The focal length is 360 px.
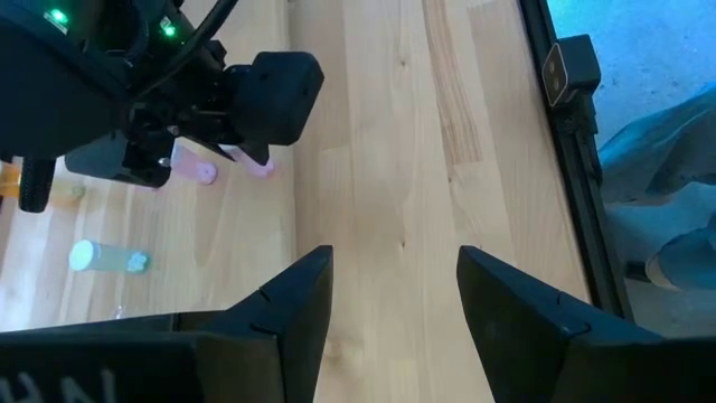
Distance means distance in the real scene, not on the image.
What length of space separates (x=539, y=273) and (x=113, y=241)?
1.551 feet

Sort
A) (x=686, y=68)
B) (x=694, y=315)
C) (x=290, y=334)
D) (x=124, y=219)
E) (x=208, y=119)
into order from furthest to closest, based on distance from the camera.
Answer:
1. (x=686, y=68)
2. (x=694, y=315)
3. (x=124, y=219)
4. (x=208, y=119)
5. (x=290, y=334)

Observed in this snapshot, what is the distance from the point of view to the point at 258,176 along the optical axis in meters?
0.353

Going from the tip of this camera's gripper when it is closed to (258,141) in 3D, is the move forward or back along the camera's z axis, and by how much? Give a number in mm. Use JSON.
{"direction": "forward", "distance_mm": 114}

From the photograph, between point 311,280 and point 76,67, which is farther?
point 76,67

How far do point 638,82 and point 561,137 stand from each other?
1.082 m

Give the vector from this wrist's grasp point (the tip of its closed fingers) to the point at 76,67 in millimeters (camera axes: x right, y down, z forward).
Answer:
(-114, -69, 22)

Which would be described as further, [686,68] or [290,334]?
[686,68]

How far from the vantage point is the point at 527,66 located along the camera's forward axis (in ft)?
1.181

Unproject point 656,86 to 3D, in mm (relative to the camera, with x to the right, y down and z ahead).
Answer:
(899, -360, 1092)

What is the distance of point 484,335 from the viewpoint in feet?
0.287

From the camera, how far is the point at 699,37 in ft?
3.600

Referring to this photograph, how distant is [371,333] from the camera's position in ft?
1.074

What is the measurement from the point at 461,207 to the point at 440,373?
146 millimetres

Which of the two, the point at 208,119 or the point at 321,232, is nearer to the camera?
the point at 208,119

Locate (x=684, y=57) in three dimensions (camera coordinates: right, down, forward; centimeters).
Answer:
(98.5, -44.8, 109.4)

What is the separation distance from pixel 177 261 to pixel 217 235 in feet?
0.162

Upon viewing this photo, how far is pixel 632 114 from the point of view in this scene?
3.569 ft

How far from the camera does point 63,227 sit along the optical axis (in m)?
0.468

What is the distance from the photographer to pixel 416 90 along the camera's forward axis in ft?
1.259

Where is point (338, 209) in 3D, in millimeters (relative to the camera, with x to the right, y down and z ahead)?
(-23, 5, 370)

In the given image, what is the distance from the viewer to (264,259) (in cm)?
32.7

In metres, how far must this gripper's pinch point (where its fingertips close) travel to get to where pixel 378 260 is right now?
0.237

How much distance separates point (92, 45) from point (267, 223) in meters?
0.213

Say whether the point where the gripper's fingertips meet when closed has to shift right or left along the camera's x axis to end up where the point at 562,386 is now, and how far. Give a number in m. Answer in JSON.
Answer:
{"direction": "right", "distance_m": 0.023}

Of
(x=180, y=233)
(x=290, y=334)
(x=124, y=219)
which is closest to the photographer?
(x=290, y=334)

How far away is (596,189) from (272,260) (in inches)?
11.46
